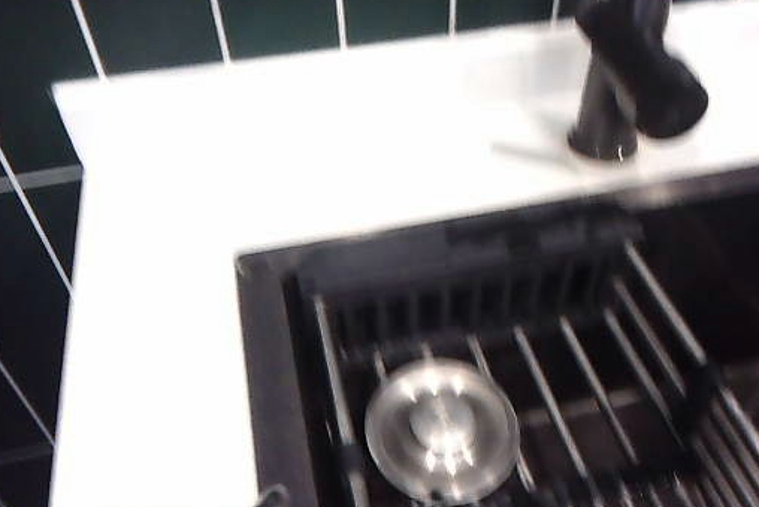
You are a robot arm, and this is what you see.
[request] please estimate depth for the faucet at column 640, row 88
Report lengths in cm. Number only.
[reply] 37.0
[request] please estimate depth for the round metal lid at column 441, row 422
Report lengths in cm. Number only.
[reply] 37.7
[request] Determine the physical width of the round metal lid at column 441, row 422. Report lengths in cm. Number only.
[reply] 8.7
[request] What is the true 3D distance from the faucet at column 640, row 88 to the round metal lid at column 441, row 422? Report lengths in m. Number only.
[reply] 0.213
